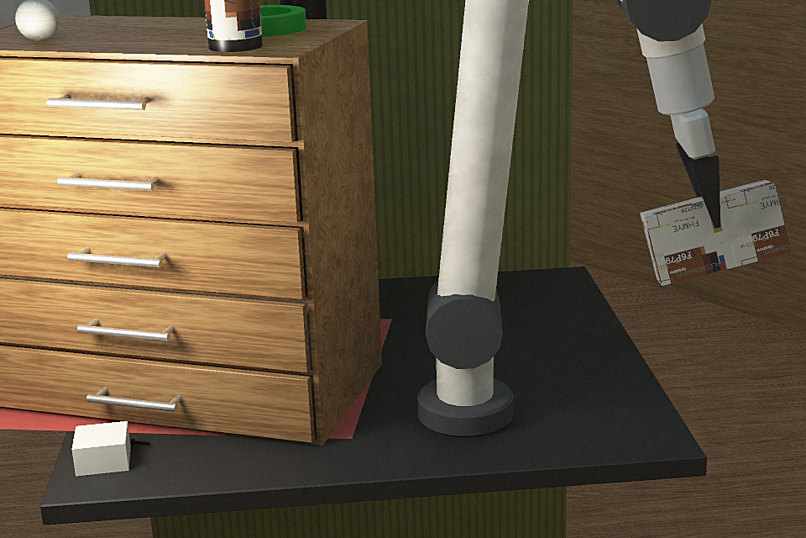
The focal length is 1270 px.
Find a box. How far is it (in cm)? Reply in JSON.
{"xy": [709, 247], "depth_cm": 165.0}
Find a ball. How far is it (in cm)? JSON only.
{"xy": [37, 19], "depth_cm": 167.0}
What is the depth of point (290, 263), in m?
1.620
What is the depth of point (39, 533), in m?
3.190
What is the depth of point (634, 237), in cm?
462.9
